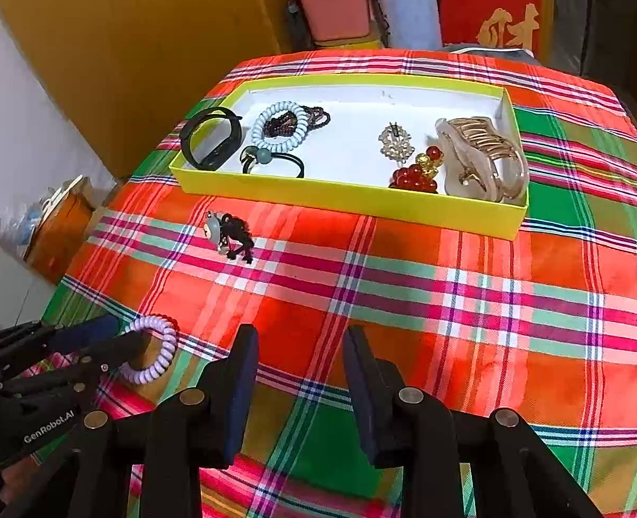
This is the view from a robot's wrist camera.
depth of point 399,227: 211 mm.
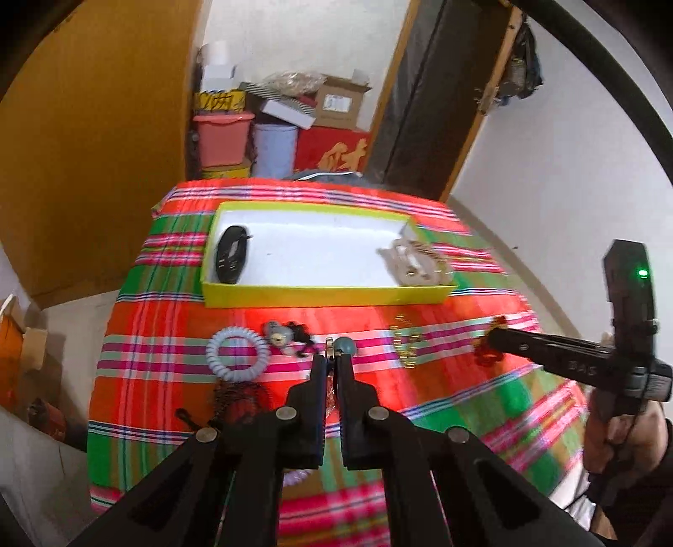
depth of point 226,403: 170 mm.
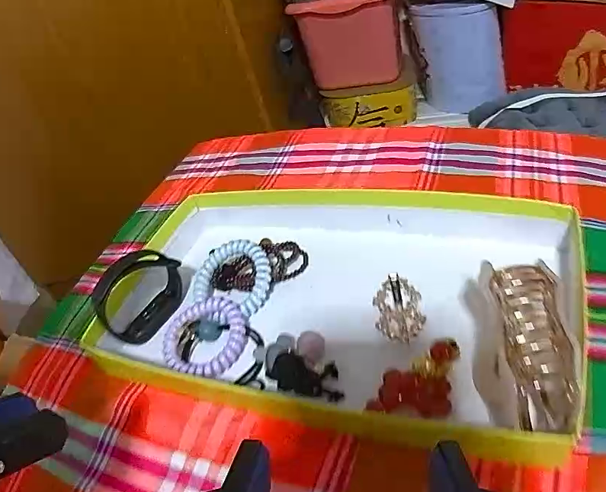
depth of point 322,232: 328 mm.
